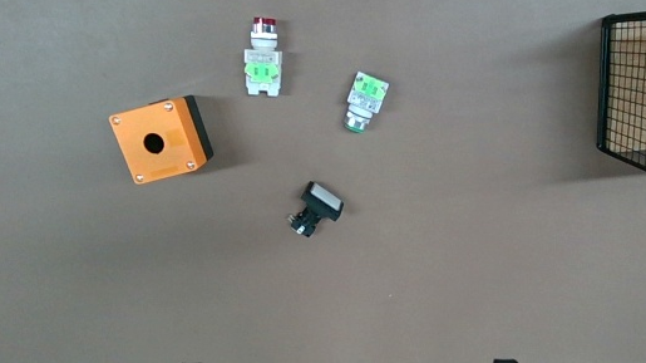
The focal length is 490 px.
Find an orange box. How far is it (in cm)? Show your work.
Position in the image: (162, 138)
Edge pixels: (123, 151), (204, 128)
Size in pixels = sqrt((204 - 123)^2 + (151 - 128)^2) = 84 px
Actual size ≈ 8.7 cm
Distance = focal length * actual size / size in pixels = 490 * 8.7 / 84 = 50.8 cm
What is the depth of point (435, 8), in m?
0.545
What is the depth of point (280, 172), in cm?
59.1
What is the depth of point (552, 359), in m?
0.686
